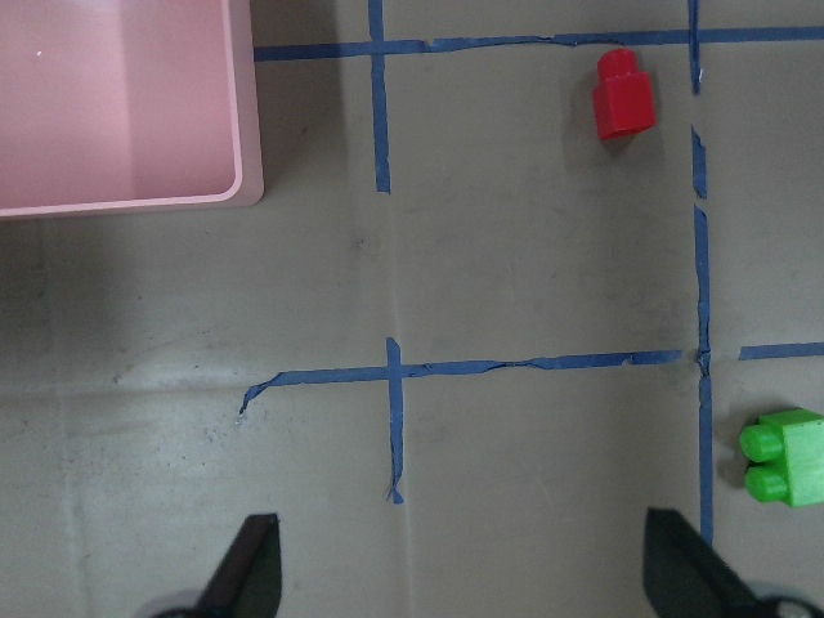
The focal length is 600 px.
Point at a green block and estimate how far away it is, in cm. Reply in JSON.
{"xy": [782, 457], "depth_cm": 43.7}
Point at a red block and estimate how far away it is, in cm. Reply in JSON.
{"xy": [622, 95], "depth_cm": 41.3}
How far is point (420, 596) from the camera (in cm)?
46.4
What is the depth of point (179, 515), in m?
0.453
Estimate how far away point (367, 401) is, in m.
0.452
